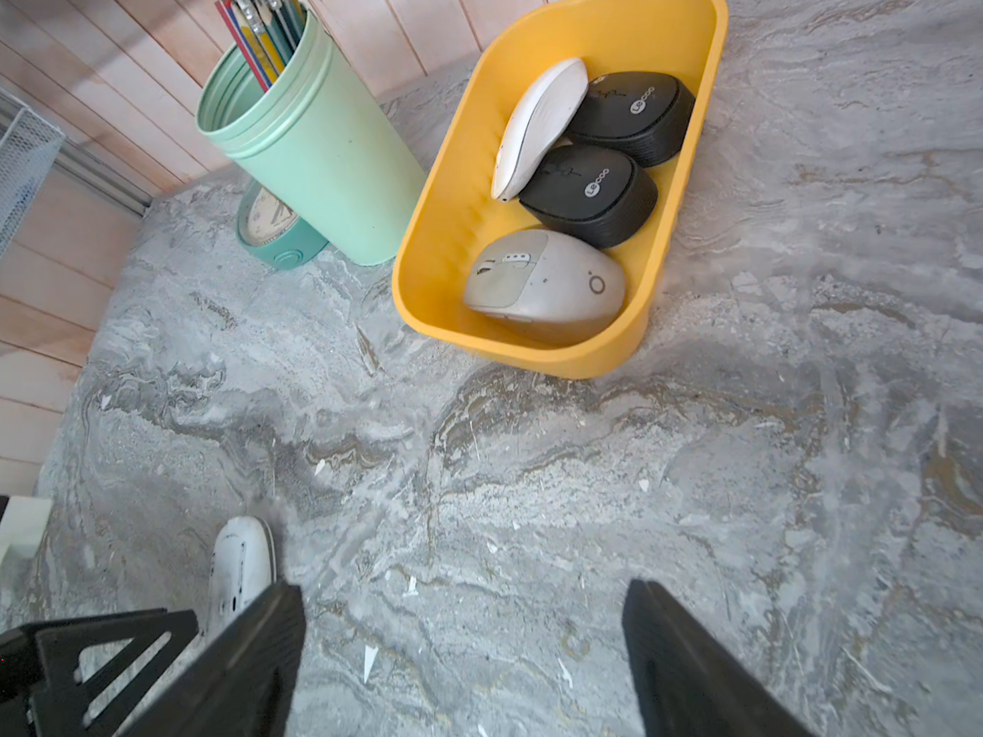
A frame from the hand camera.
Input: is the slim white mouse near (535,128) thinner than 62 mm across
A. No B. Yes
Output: B.
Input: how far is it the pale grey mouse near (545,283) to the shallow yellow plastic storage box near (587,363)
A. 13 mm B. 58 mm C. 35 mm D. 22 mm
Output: B.
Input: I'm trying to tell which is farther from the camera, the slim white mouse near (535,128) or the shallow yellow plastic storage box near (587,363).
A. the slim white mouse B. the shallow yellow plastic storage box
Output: A.
